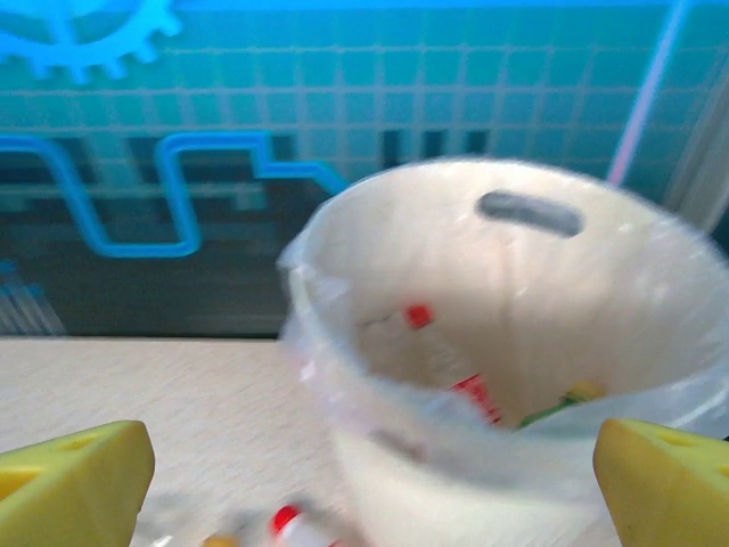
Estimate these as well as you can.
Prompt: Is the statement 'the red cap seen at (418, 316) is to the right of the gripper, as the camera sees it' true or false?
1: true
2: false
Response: 1

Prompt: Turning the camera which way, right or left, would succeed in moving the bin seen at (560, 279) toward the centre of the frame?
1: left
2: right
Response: 2

